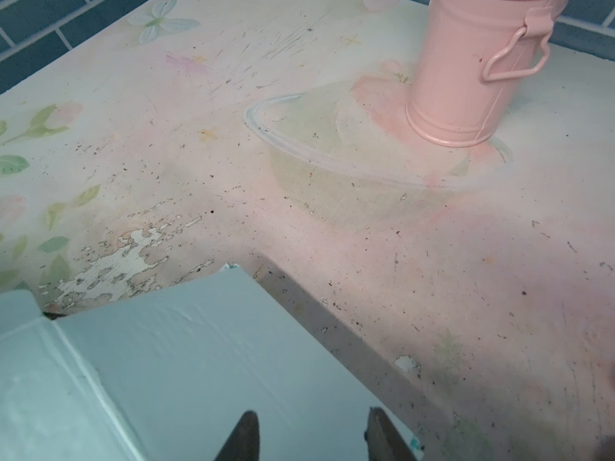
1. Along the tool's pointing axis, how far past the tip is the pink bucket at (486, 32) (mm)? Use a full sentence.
The approach depth from the fingertips to the pink bucket at (486, 32) is about 185 millimetres.
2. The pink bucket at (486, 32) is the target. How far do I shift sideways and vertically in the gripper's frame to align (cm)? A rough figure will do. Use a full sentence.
Aligning the claw with the pink bucket at (486, 32) in the gripper's frame takes 13 centimetres to the right and 13 centimetres up.
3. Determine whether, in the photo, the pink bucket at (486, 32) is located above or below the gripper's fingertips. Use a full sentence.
The pink bucket at (486, 32) appears above the gripper's fingertips in the photo.
